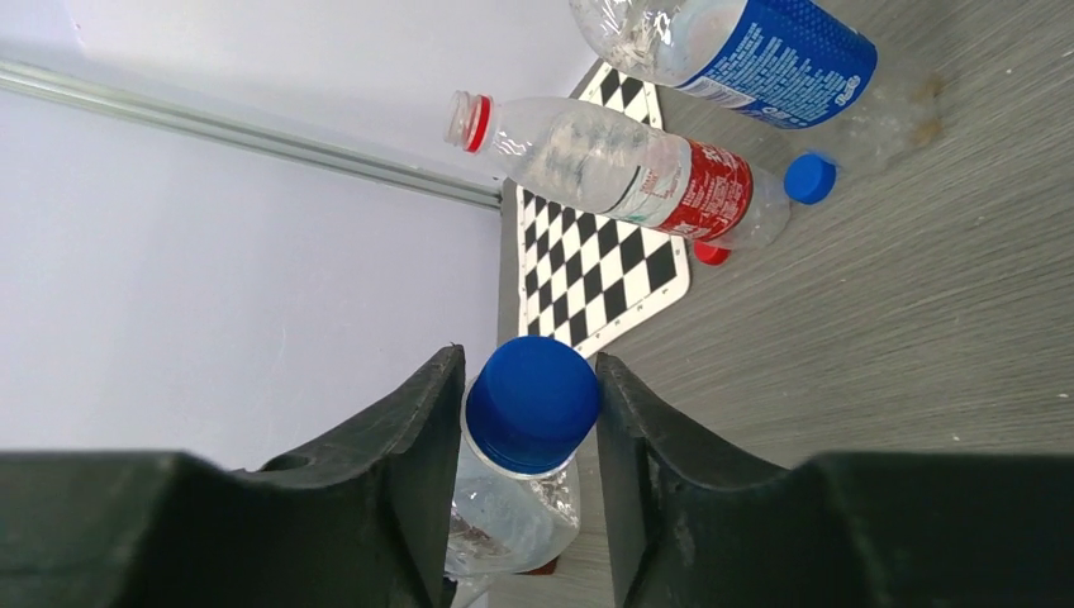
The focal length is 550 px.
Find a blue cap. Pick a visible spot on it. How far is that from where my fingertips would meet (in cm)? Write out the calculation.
Where the fingertips would meet: at (528, 368), depth ≈ 14.9 cm
Blue cap: at (535, 398), depth ≈ 12.6 cm
Forward = object depth - fingertip depth = 12.6 - 14.9 = -2.3 cm
Right of the fingertips ≈ 0.2 cm
Down from the fingertips ≈ 0.4 cm
Distance = sqrt(forward^2 + right^2 + down^2) = sqrt((-2.3)^2 + 0.2^2 + 0.4^2) = 2.3 cm
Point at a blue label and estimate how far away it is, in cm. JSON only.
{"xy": [788, 72], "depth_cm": 24.1}
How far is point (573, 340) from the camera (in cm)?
60.9
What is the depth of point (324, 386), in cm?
76.4
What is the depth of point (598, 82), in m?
0.65
